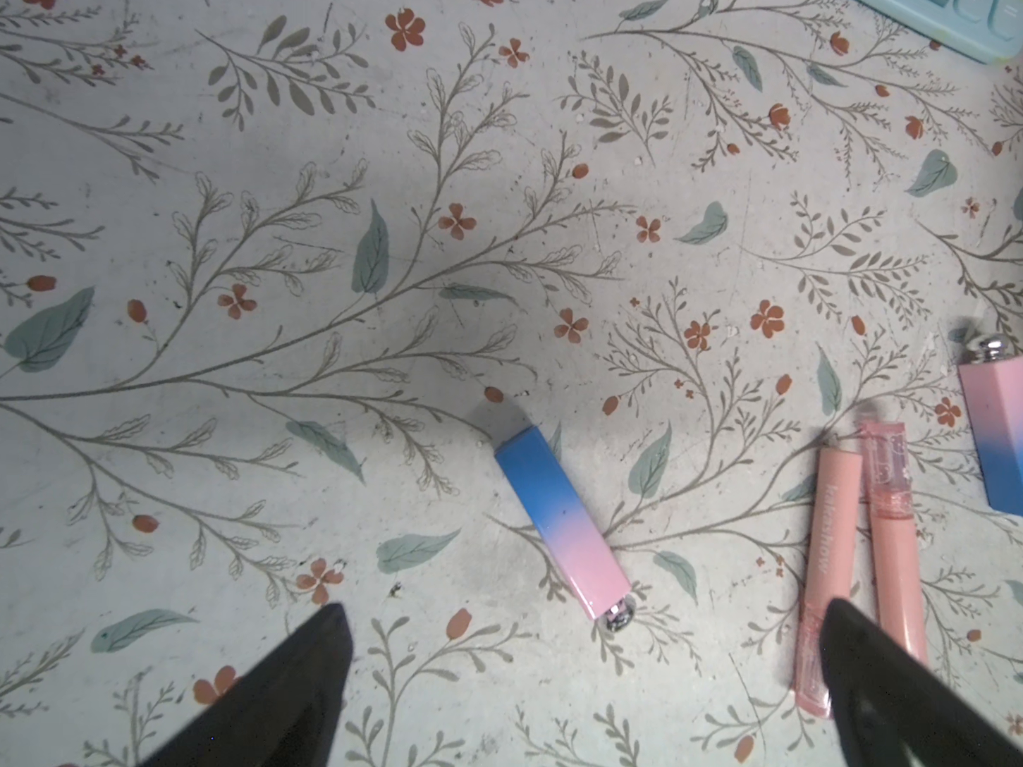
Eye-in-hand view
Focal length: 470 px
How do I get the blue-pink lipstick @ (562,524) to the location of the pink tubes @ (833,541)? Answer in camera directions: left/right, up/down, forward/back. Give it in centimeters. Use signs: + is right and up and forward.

[+11, -2, +3]

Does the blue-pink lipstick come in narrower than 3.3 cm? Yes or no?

Yes

